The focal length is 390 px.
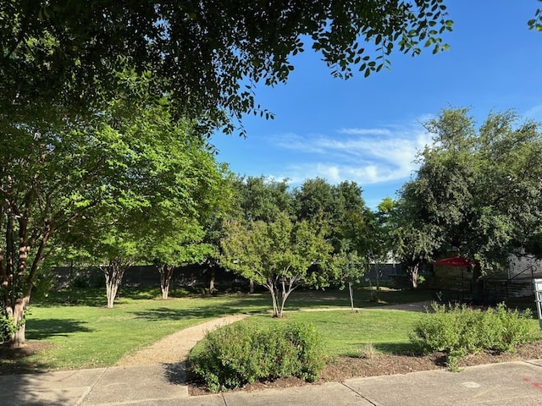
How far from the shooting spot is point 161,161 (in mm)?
6930

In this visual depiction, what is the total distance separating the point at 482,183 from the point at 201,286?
23.8m

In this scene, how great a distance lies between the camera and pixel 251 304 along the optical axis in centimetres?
2108

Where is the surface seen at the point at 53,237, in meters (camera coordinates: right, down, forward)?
(-5.30, 0.84, 9.52)

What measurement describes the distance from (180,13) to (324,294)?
1028 inches

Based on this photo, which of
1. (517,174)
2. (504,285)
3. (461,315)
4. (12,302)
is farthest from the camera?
(504,285)

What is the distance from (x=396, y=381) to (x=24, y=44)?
5975 mm

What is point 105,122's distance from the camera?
655 cm

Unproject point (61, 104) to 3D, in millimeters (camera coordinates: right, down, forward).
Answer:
(-2730, -1285, 5078)

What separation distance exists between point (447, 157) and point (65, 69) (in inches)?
687

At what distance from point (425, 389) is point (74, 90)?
219 inches

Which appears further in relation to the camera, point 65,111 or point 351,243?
point 351,243

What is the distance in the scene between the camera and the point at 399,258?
71.6ft

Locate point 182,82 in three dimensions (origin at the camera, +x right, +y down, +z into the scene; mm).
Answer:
(-1028, -1402, 4531)

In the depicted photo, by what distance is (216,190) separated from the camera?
9.09 meters

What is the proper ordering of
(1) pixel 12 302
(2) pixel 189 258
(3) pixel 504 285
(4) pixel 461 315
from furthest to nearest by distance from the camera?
(2) pixel 189 258
(3) pixel 504 285
(1) pixel 12 302
(4) pixel 461 315

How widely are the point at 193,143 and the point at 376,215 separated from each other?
17221 mm

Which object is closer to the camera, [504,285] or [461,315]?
[461,315]

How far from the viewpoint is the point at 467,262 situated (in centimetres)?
1834

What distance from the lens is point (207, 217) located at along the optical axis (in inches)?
401

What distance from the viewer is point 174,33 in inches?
161

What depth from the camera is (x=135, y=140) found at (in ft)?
22.5
